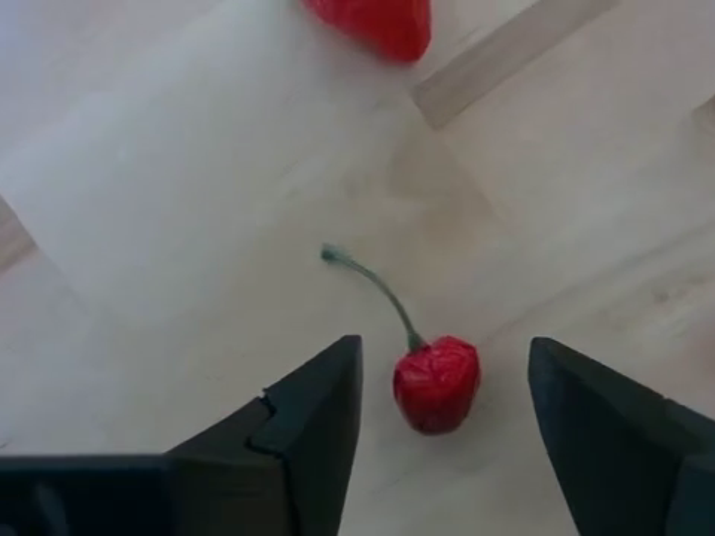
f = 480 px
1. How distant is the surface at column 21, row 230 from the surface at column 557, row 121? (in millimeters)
136 millimeters
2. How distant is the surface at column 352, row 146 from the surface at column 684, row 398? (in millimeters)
107 millimeters
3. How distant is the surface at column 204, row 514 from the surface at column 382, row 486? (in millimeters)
91 millimeters
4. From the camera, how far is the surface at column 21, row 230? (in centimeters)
13 centimeters
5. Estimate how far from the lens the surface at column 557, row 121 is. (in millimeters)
117 millimeters
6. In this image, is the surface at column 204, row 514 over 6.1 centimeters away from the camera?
no
